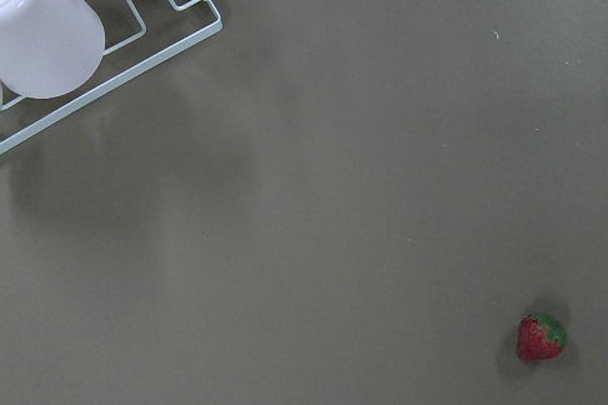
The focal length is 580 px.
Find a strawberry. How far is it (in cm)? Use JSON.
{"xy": [539, 334], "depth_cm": 39.7}
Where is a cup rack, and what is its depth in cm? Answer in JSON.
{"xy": [155, 16], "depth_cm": 47.8}
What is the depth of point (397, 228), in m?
0.44
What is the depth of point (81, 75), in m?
0.37
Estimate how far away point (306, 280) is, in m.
0.43
